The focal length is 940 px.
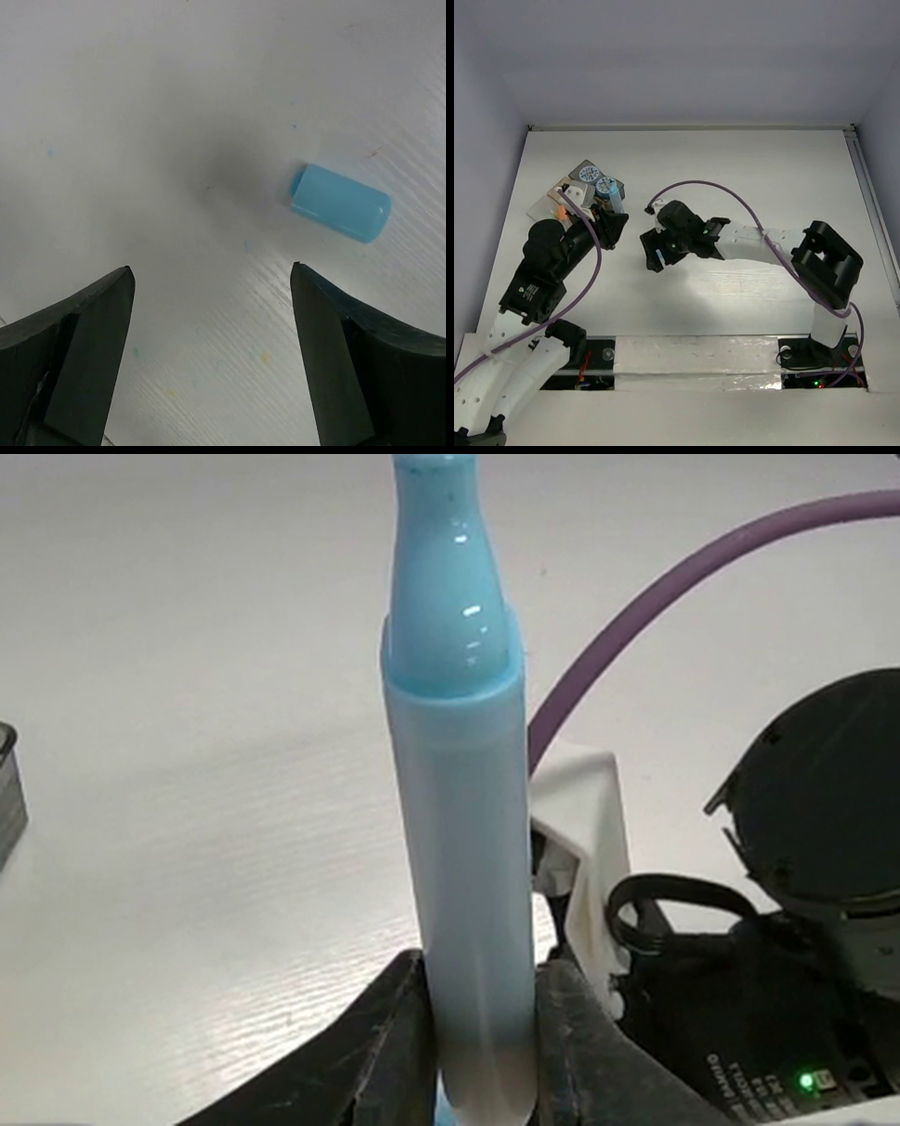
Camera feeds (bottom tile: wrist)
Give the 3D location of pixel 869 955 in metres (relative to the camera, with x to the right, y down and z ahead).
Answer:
(0.086, 0.034, 0.183)

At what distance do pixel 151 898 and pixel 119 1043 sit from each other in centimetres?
6.8

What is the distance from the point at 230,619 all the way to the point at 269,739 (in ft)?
0.265

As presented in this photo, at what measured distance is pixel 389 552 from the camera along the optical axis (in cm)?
58.5

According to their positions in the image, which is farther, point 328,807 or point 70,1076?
point 328,807

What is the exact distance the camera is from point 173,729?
18.82 inches

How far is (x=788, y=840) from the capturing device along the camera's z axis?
0.600 feet

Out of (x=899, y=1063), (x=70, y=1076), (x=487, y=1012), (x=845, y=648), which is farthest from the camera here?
(x=845, y=648)

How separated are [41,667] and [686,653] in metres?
0.372

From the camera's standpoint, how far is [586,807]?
24.2 centimetres

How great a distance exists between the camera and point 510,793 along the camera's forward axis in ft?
0.325

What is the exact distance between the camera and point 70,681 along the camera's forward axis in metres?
0.480

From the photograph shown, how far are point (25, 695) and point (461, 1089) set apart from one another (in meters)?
0.410

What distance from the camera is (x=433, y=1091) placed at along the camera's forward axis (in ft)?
0.289

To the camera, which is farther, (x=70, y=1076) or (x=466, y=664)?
(x=70, y=1076)

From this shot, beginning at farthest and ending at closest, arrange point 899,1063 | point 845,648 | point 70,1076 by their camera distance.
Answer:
point 845,648 > point 70,1076 > point 899,1063

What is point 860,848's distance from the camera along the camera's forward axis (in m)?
0.173

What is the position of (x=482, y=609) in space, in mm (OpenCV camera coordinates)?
(3, -17, 89)

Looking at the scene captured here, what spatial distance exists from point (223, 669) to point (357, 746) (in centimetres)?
8.1

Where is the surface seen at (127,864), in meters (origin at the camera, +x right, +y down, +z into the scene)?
(-0.145, 0.035, 0.431)

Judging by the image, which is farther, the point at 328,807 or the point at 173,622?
the point at 173,622

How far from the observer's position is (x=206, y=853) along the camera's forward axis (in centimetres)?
44.4
